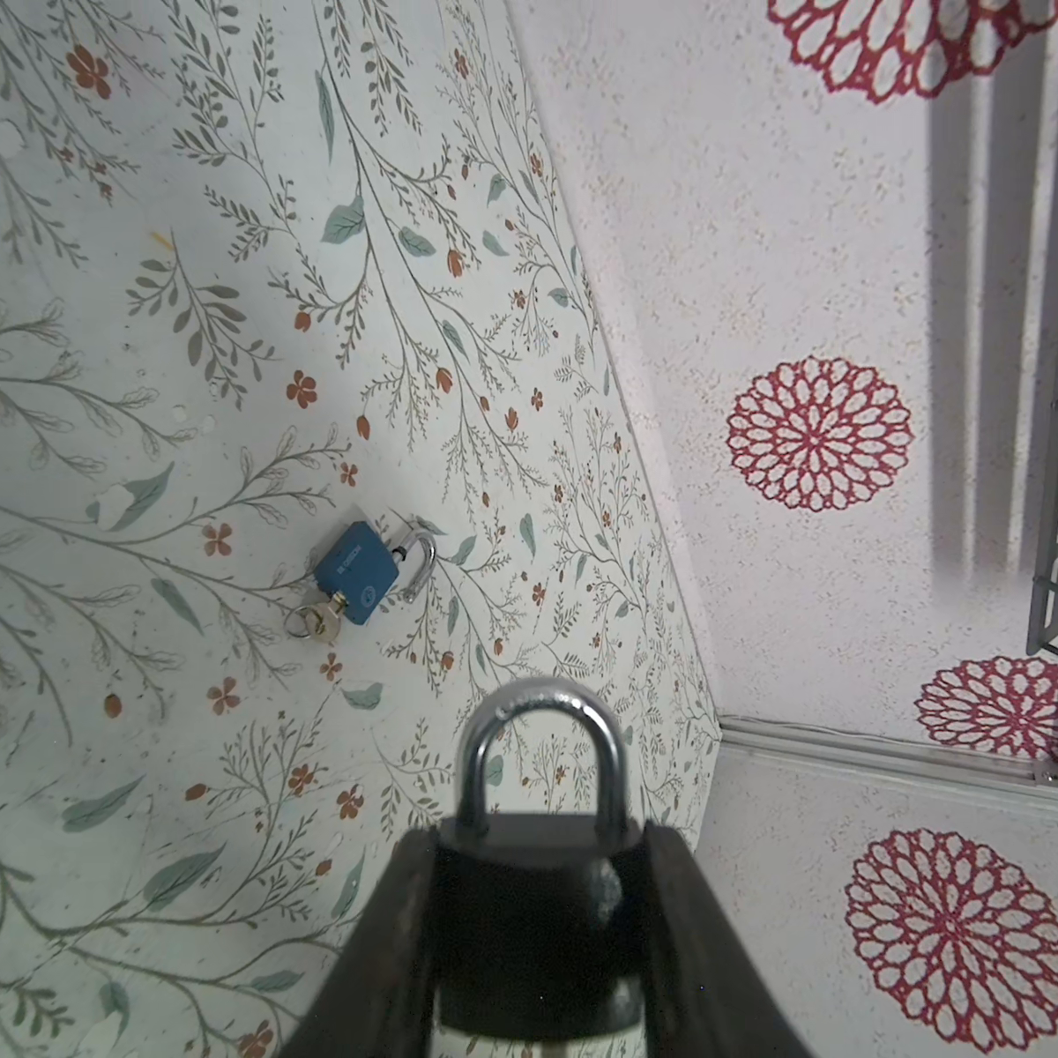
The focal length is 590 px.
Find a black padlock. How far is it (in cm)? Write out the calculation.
Position in the image: (540, 879)
Edge pixels: (436, 857), (643, 861)
Apparent size = sqrt((643 - 436)^2 + (861 - 857)^2) = 207 px
Physical size: about 3.0 cm
Depth = focal length * physical size / apparent size = 590 * 3.0 / 207 = 8.6 cm
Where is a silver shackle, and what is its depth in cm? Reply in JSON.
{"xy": [540, 692], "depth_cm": 9.1}
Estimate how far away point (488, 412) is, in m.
0.413
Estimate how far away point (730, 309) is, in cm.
56.2
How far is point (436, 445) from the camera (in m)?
0.368
